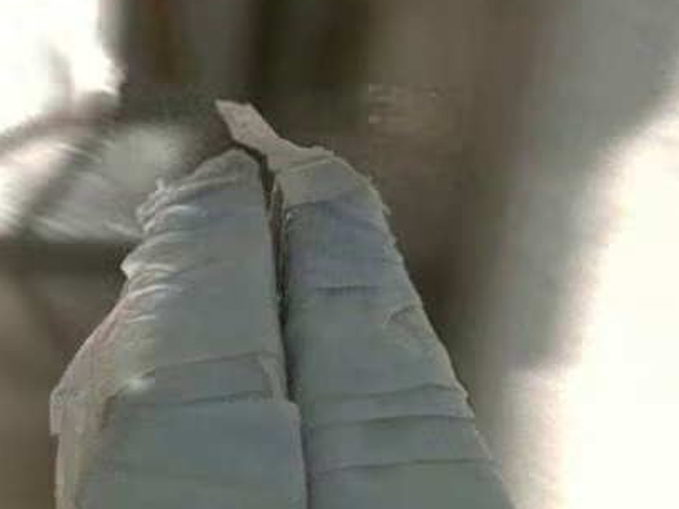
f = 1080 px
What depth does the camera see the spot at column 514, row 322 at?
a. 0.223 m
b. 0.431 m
a. 0.223 m
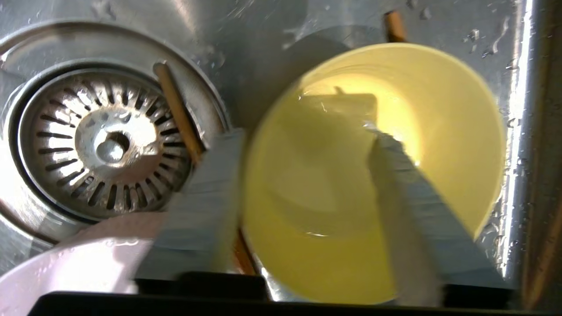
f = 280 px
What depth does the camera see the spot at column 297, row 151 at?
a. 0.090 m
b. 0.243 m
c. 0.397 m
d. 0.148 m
d. 0.148 m
